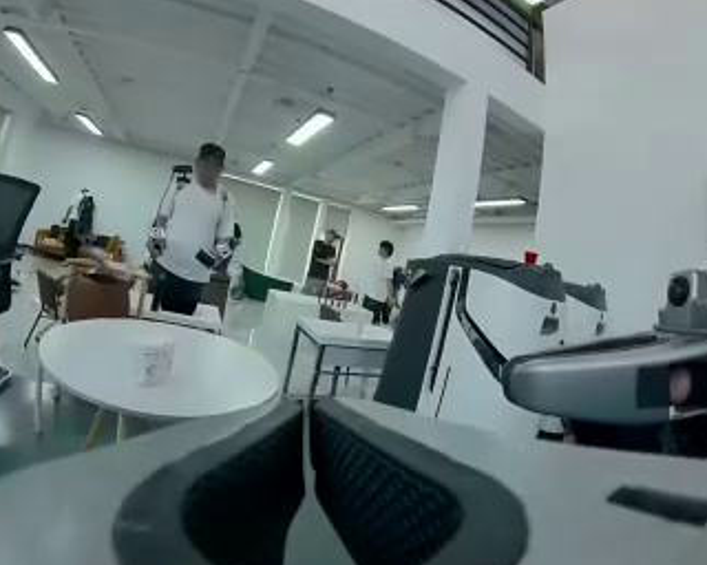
> Depth of point <9, 164> from the viewer? Roughly is fine. Reply in plain English.
3.3 meters from the camera.
> Depth of point <374, 135> from the viewer? Roughly is fine. Reply in plain English.
4.0 meters from the camera.
> Depth of point <186, 56> from the viewer? Roughly is fine. Reply in plain English.
2.5 meters from the camera.
> Depth of point <69, 135> from the viewer? Roughly is fine. Reply in plain English.
3.7 meters from the camera.
> Depth of point <89, 380> from the viewer? Roughly is fine. Reply in plain English.
0.4 meters from the camera.
> Depth of point <438, 212> from the viewer? Roughly is fine. Reply in plain English.
2.3 meters from the camera.
> From the viewpoint of this shot, is point <460, 460> under 0.094 meters away?
yes
